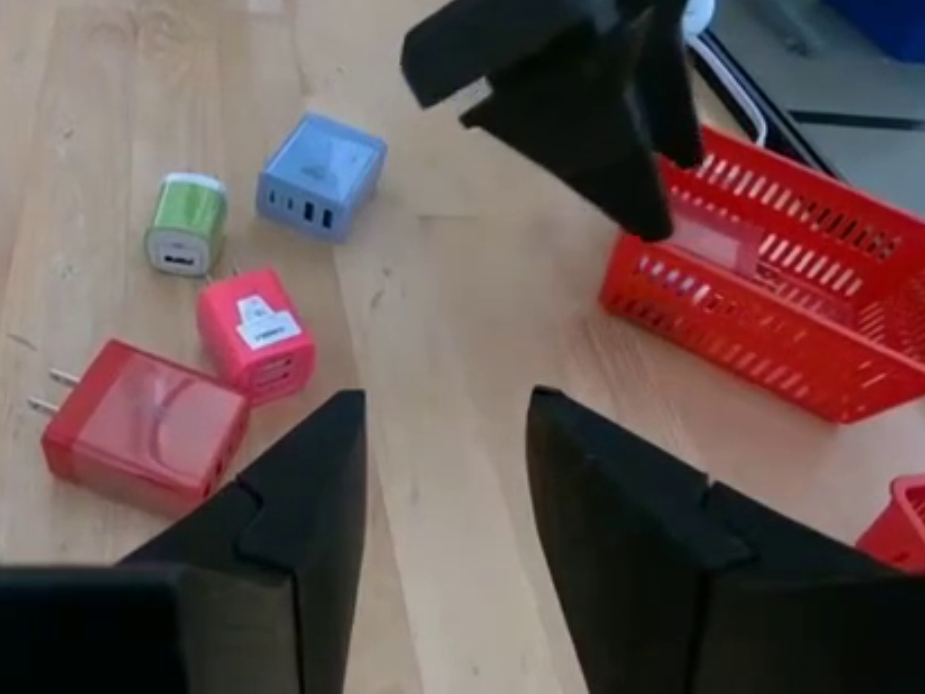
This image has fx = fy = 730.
Question: If the small red blocky plug adapter @ <142, 434> and the blue block @ <322, 167> swapped places, would the small red blocky plug adapter @ <142, 434> end up farther left in the picture?
Answer: no

Question: To check whether a tray fits between them, you run a ruler from the blue block @ <322, 167> toward the small red blocky plug adapter @ <142, 434>. Which way in the picture does it point, left or right?
Answer: left

